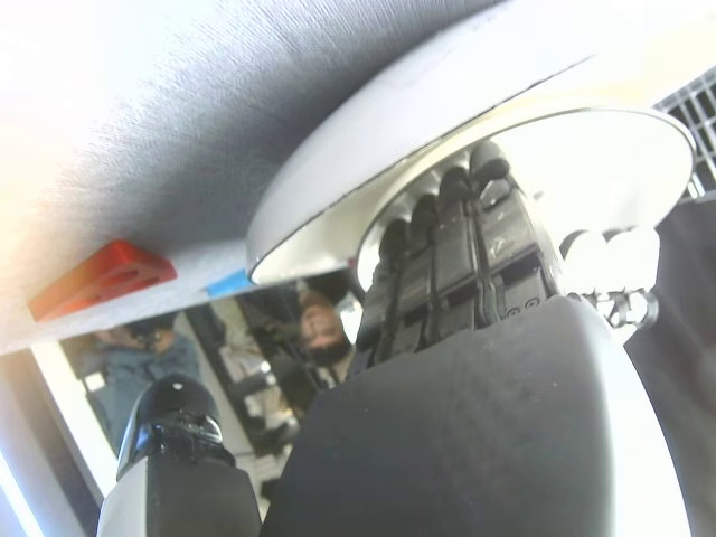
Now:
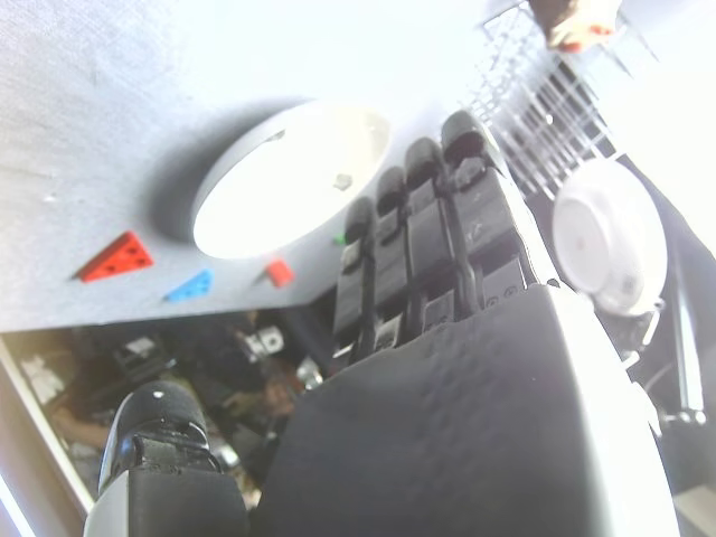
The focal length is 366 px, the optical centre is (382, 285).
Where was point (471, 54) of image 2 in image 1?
out of view
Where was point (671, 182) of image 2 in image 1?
out of view
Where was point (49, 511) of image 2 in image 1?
[58, 499]
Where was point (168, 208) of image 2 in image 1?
[200, 201]
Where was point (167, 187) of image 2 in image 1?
[193, 167]
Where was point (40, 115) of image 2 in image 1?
out of view
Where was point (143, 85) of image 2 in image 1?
out of view
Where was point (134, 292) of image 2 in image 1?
[154, 295]
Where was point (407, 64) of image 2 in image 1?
out of view
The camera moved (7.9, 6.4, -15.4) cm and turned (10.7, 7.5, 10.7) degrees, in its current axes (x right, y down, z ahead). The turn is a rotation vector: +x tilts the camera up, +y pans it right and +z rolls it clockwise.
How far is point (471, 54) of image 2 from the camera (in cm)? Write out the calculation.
In image 1: out of view, so can't triangulate
Estimated depth: about 35.4 cm
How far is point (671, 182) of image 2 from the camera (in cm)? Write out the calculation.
In image 1: out of view, so can't triangulate
Estimated depth: about 47.8 cm
